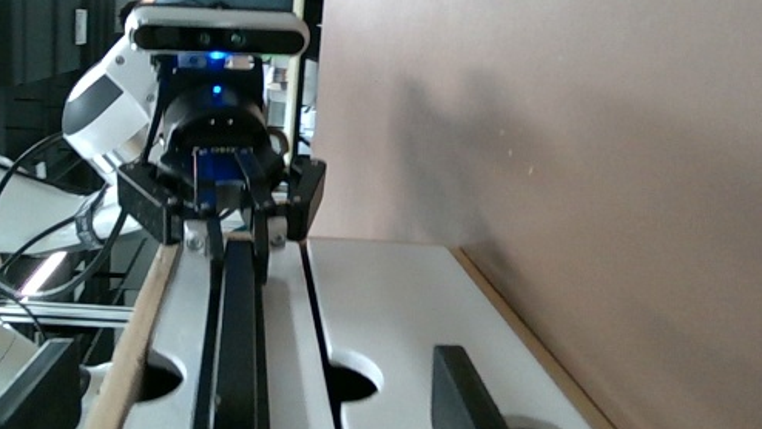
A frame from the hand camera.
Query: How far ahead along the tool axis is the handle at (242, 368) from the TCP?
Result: 2.9 centimetres
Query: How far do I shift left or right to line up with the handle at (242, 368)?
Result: left by 0.8 centimetres
